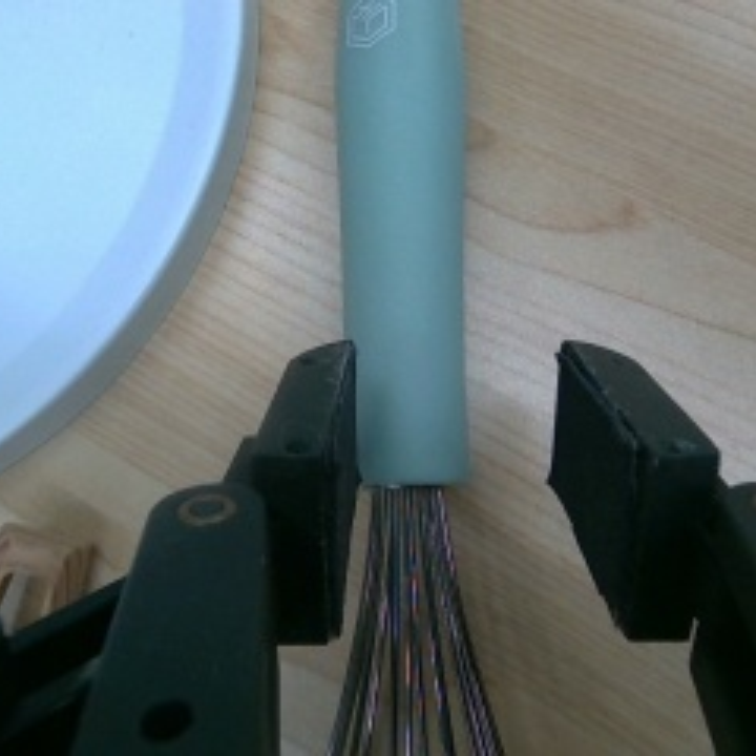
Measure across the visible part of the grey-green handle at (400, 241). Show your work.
Physical size ≈ 1.8 cm
Edge pixels: (345, 242), (462, 241)
Size in the image = √((462 - 345)² + (242 - 241)²) = 117 px
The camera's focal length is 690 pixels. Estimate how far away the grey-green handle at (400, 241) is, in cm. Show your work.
Distance from the camera = focal length · physical size / size in the image = 690 · 1.8 / 117 = 10.6 cm
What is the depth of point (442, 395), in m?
0.101
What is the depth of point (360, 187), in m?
0.104
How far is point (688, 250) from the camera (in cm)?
14.0
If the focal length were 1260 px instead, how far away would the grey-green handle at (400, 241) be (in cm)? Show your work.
Distance from the camera = focal length · physical size / size in the image = 1260 · 1.8 / 117 = 19.4 cm
